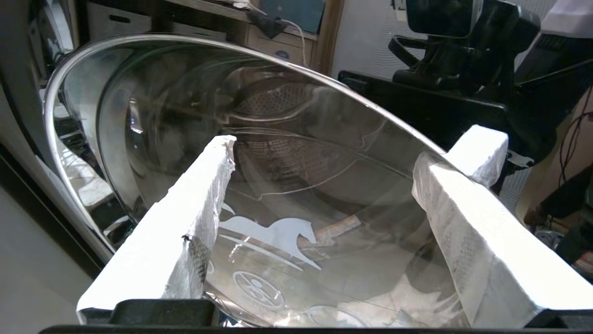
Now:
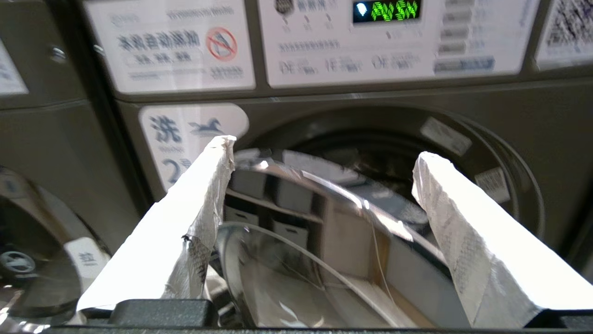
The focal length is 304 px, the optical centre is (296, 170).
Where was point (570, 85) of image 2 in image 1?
out of view
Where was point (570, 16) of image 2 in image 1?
out of view
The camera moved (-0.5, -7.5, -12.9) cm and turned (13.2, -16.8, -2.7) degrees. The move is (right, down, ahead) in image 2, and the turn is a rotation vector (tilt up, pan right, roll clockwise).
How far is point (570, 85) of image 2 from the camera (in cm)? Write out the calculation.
Match in image 1: out of view, so can't triangulate
Estimated depth ≈ 34.4 cm
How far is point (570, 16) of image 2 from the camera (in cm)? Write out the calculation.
Match in image 1: out of view, so can't triangulate
Estimated depth ≈ 30.4 cm
